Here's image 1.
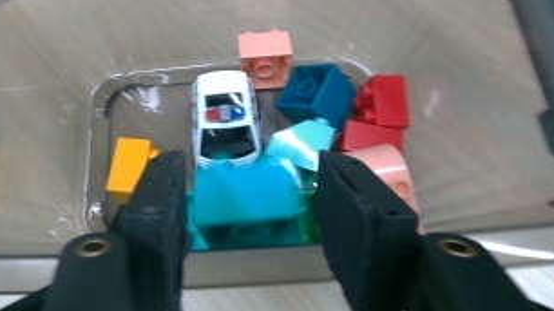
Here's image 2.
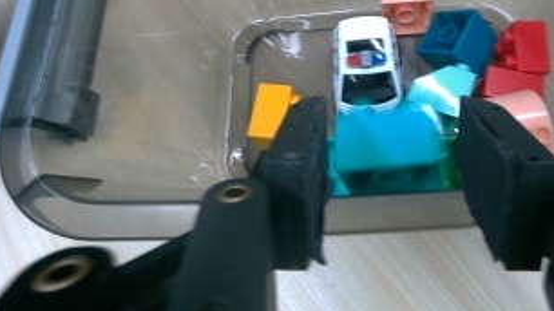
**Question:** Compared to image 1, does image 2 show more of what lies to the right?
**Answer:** no

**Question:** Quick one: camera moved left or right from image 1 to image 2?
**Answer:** left

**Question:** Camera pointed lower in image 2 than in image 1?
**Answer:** yes

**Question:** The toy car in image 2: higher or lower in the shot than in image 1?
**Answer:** higher

